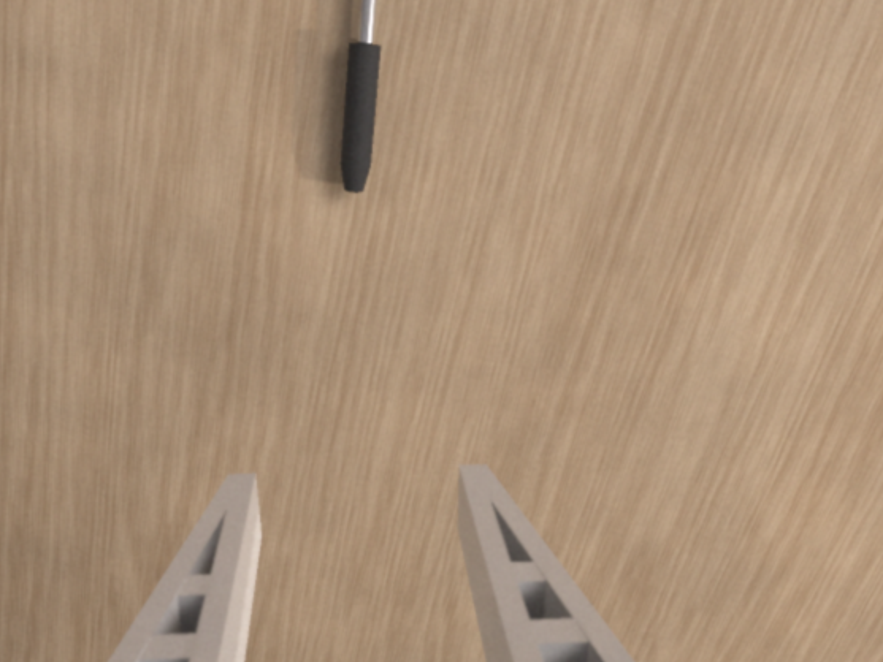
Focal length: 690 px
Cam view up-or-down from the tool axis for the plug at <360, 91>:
up
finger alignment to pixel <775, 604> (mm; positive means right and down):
[+150, +134]
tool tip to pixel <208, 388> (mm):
124
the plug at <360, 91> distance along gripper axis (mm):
97
